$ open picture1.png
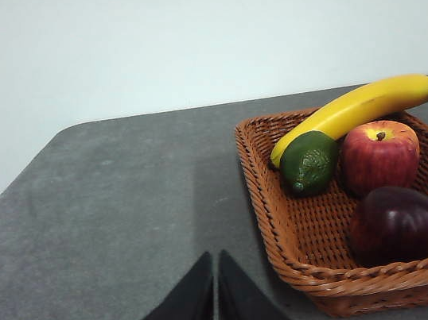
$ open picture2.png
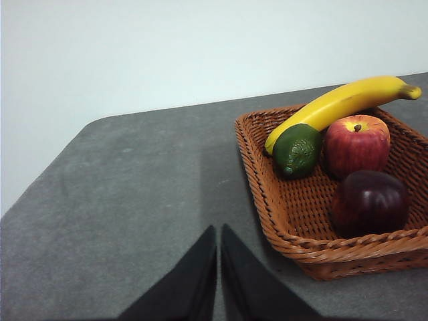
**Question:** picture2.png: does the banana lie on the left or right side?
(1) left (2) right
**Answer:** (2) right

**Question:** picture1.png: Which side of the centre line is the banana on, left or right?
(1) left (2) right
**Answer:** (2) right

